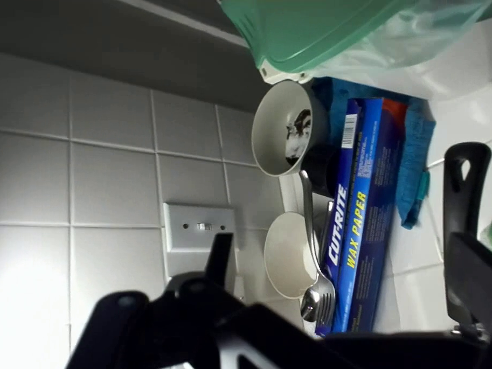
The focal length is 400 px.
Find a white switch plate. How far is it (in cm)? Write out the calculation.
Location: (194, 222)
Endpoints: (199, 206), (199, 251)
Span in the image = 251 − 206 = 45 px
True span ≈ 6.5 cm
Depth = focal length × true span / span in the image = 400 × 6.5 / 45 = 57.8 cm
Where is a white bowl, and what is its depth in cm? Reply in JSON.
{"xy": [288, 100], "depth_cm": 63.7}
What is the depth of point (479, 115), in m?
0.432
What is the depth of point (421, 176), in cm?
47.3
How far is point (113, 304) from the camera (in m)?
0.106
